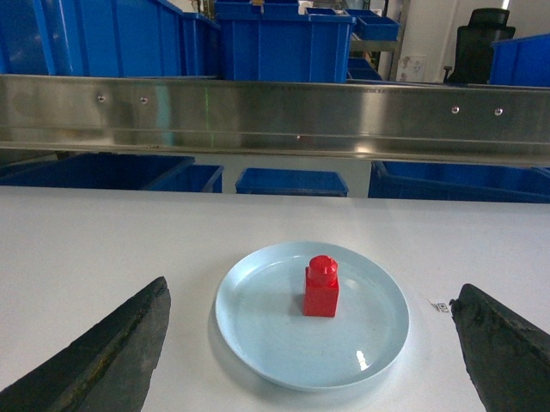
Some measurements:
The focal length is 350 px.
Does the direction the gripper faces take it within 2 inches of the red block at (321, 287)? True or false?
False
How far does the red block at (321, 287) lie from the point of view of this shot?
About 12.5 inches from the camera.
Work out how far the light blue plate at (302, 352) is from the camera's viewpoint.
11.7 inches from the camera.
